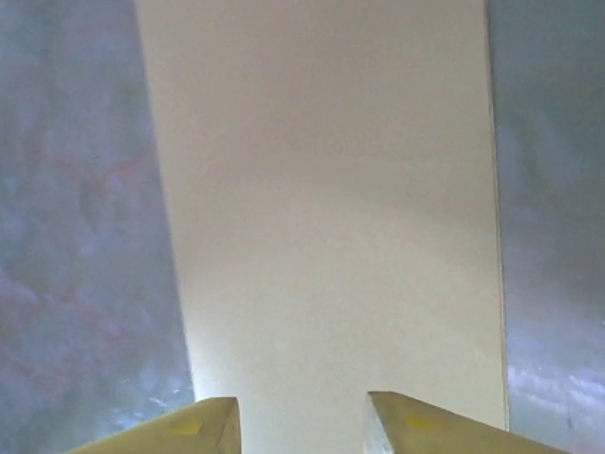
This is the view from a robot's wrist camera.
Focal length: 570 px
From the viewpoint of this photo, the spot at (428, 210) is 0.124 m away.
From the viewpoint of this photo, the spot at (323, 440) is 0.160 m away.
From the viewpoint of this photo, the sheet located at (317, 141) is 0.137 m away.
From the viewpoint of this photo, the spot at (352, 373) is 0.148 m away.
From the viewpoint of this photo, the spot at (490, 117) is 0.111 m away.
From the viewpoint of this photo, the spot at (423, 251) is 0.127 m away.
